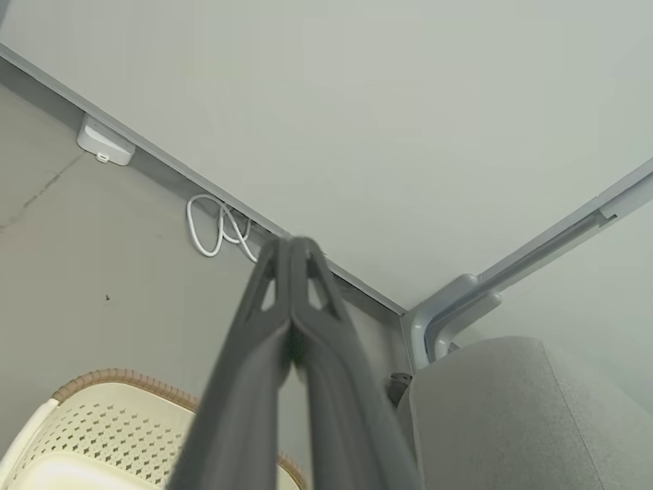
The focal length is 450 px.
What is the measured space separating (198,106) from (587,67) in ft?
1.97

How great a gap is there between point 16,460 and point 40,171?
1.648 feet

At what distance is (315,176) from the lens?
0.80m

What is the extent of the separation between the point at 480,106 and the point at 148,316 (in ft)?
1.96

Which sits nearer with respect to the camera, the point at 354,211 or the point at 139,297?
the point at 139,297

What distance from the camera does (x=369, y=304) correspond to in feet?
3.45

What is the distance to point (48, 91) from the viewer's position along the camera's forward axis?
77.1cm

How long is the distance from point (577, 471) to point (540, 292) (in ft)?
1.64

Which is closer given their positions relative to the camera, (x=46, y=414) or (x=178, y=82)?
(x=46, y=414)

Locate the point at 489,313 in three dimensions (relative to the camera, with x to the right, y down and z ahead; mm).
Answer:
(357, 149, 1006)

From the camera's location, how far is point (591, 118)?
2.339 ft

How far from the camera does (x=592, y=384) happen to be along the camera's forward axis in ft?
2.08

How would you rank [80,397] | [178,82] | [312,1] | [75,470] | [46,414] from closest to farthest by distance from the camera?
[46,414] → [80,397] → [75,470] → [312,1] → [178,82]

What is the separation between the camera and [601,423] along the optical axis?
0.57 metres

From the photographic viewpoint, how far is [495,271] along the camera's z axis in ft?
3.03

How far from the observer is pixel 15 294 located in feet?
1.74

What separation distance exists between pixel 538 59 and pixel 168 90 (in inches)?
22.45

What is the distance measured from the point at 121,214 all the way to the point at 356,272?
46.8 cm

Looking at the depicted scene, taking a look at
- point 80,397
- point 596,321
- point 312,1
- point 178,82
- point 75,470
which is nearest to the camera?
point 80,397

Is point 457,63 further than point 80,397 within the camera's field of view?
Yes

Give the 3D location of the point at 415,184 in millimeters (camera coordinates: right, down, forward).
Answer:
(160, -108, 801)

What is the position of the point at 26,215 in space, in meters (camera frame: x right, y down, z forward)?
(-0.420, -0.040, 0.602)

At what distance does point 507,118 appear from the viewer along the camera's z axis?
71.8 cm
